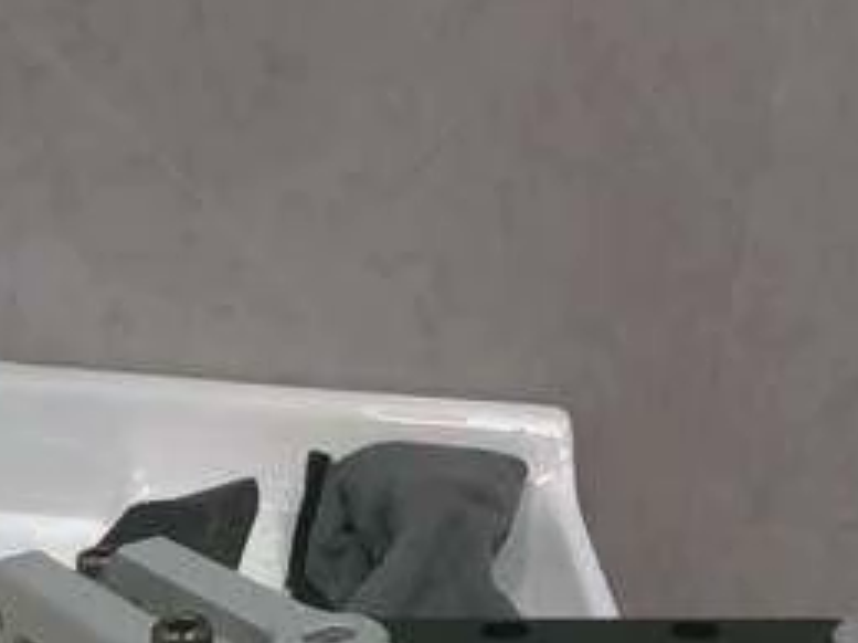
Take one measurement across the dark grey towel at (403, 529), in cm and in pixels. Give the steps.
Real size ≈ 9.0 cm
Edge pixels: (303, 522), (505, 537)
Size in pixels = √((505 - 303)² + (537 - 522)²) = 203 px
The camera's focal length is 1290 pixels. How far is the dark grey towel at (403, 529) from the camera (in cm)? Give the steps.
Distance = focal length × real size / size in pixels = 1290 × 9.0 / 203 = 57.2 cm
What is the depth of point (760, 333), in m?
0.695
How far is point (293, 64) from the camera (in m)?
0.615
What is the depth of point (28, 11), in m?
0.591
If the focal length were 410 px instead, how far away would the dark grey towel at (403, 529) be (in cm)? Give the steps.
Distance = focal length × real size / size in pixels = 410 × 9.0 / 203 = 18.2 cm
